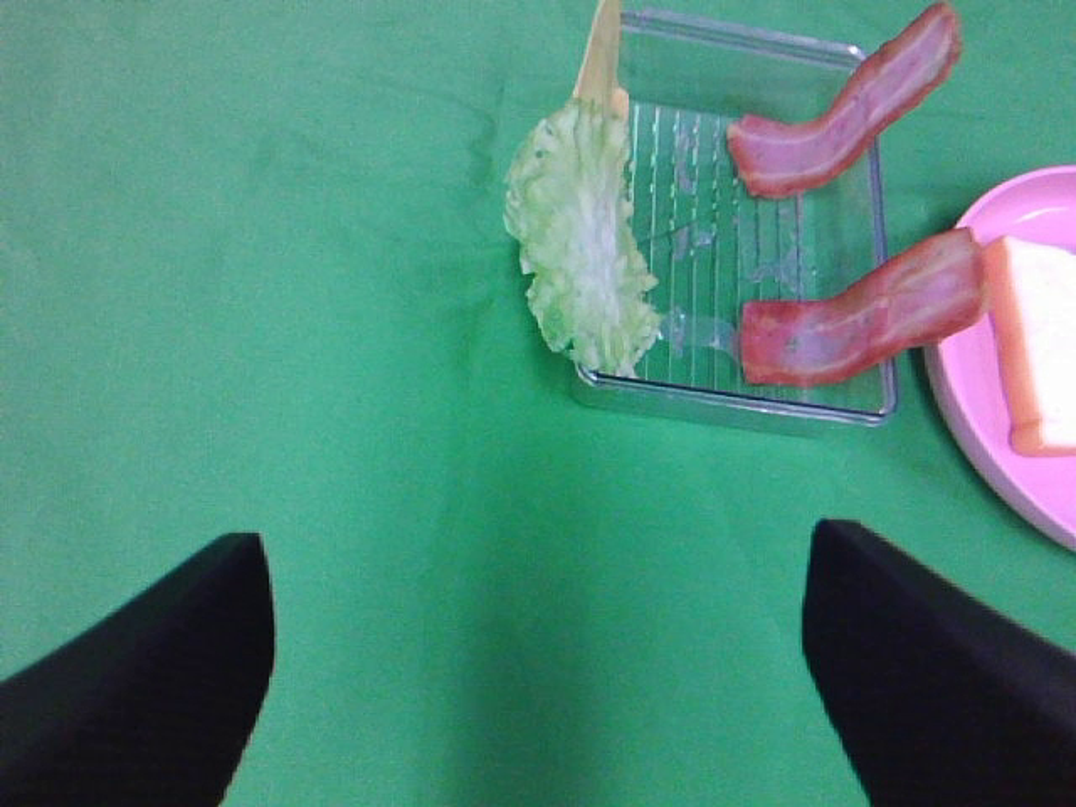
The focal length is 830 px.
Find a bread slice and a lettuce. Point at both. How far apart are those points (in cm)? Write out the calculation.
Bread slice: at (1029, 276), depth: about 40.5 cm
Lettuce: at (565, 200), depth: about 32.5 cm
Offset across the image: about 22.8 cm
Depth offset = 40.5 - 32.5 = 8.0 cm
Total distance = sqrt(offset across the image^2 + depth offset^2) = sqrt(22.8^2 + 8.0^2) = 24.2 cm
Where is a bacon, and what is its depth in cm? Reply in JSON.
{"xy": [782, 158], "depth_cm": 43.0}
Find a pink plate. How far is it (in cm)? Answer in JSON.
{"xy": [1033, 205], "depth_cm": 43.2}
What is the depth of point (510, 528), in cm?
34.9
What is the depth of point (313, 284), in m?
0.373
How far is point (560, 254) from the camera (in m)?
0.320
